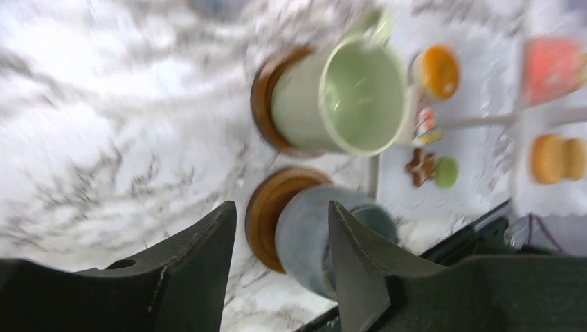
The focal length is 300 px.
the brown coaster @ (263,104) camera distance: 10.7 inches
remaining TCP advance to the star cookie: 6.5 inches
the pink cake approach depth from the gripper tips: 4.7 inches
the pink cake offset from gripper (L/R): 7.9 inches right
end effector tip to the orange donut distance: 12.1 inches
